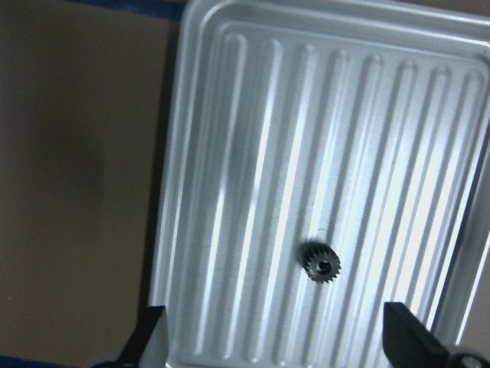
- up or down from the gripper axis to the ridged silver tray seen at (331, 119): up
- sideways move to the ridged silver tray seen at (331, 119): right by 0.038 m
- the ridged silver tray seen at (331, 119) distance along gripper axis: 0.063 m
